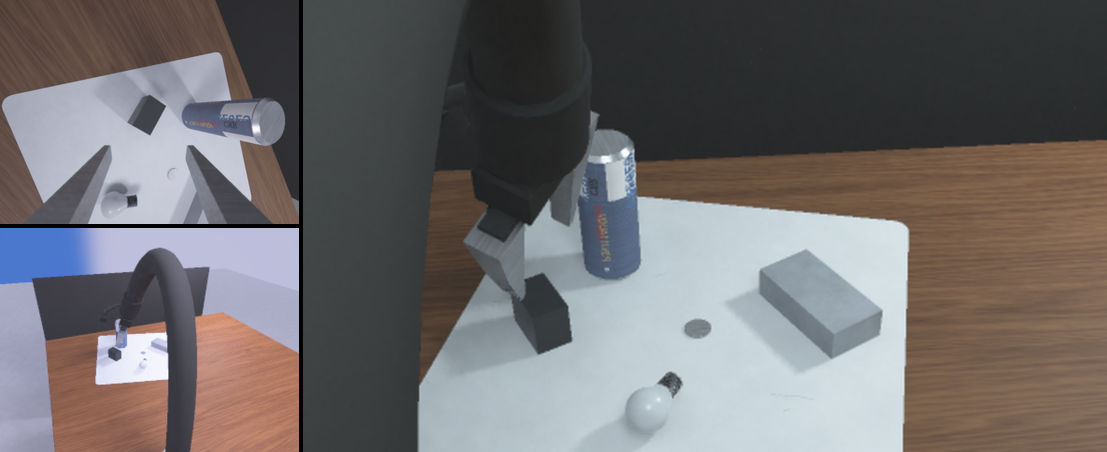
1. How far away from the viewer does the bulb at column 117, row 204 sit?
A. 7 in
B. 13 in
A. 7 in
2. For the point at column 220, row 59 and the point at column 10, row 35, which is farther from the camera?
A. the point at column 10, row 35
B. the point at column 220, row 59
B. the point at column 220, row 59
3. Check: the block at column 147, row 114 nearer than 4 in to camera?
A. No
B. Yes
A. No
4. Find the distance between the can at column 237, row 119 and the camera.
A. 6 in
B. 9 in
A. 6 in
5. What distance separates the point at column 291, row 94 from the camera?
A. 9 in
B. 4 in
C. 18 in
C. 18 in
